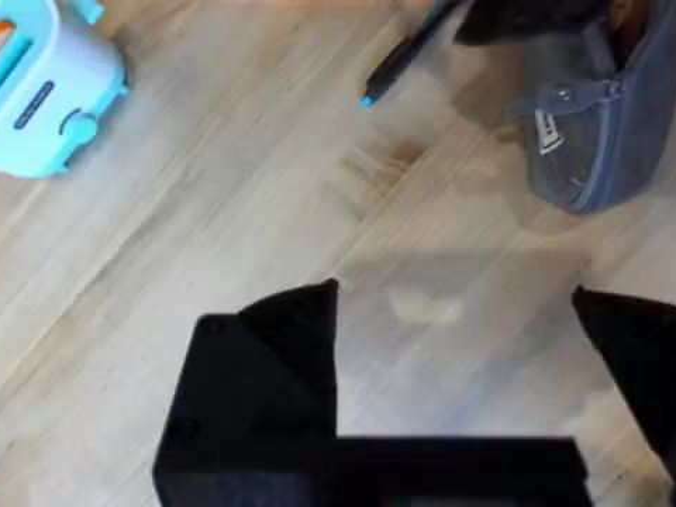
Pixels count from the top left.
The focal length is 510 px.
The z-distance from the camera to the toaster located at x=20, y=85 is 35.8cm.
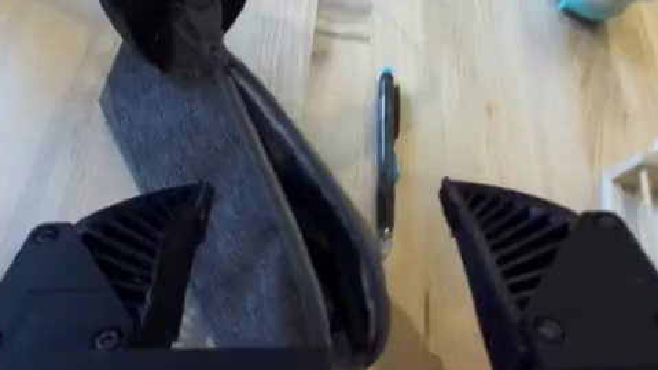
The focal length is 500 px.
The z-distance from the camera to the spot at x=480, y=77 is 41.1cm.
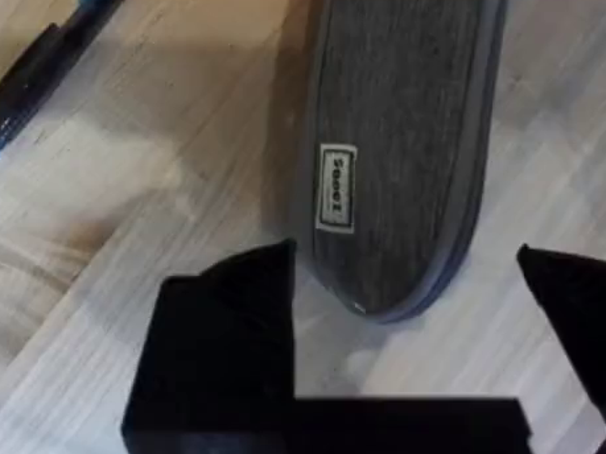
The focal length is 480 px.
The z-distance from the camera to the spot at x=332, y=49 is 21.0cm.
